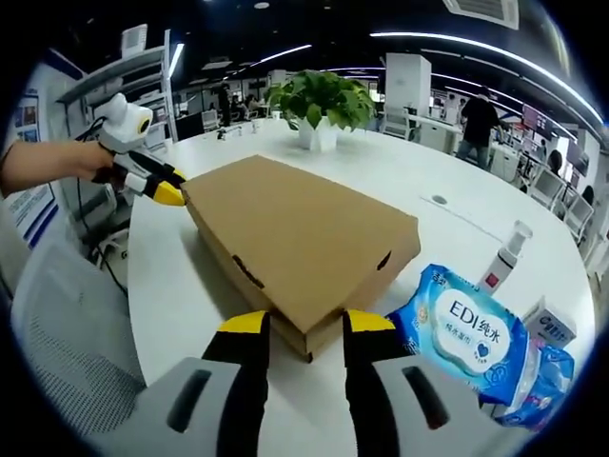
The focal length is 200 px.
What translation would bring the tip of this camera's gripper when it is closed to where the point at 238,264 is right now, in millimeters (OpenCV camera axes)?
(-58, -28, 6)

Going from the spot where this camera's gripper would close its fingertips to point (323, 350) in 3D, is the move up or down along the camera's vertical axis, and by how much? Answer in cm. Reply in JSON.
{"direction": "down", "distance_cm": 6.4}

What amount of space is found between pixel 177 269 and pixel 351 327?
0.868 ft

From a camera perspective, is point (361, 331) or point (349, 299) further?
point (349, 299)

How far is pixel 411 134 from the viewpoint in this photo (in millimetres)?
2701

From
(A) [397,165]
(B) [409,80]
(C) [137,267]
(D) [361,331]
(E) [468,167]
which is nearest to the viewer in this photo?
(D) [361,331]

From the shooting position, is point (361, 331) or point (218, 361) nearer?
point (218, 361)

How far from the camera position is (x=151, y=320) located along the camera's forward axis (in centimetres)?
17.5

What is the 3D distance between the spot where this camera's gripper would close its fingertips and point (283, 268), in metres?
0.038

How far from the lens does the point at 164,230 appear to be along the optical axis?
324 millimetres

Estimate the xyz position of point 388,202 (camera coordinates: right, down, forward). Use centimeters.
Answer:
(16.9, -4.6, 38.1)

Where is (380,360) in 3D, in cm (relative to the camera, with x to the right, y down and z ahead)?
(2.9, 5.2, 6.1)

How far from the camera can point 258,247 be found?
145mm

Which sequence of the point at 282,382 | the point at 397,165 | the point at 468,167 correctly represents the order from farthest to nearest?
the point at 468,167
the point at 397,165
the point at 282,382

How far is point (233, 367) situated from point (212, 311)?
0.167m

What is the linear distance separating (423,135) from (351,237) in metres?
3.168

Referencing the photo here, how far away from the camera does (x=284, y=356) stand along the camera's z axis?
0.159 meters

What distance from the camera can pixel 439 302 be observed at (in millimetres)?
154

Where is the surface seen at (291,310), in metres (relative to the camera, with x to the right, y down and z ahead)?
(-0.008, 0.047, 0.103)

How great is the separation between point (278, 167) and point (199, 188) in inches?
4.44

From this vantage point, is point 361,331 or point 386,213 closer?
point 361,331

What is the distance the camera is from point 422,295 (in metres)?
0.158

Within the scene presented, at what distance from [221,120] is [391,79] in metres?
4.866

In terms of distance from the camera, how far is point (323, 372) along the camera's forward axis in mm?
145

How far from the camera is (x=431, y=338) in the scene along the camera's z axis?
0.421 ft

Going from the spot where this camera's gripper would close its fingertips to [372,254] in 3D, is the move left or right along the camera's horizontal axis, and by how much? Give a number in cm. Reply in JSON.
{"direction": "right", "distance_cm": 3.6}

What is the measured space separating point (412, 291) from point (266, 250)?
18.3 centimetres
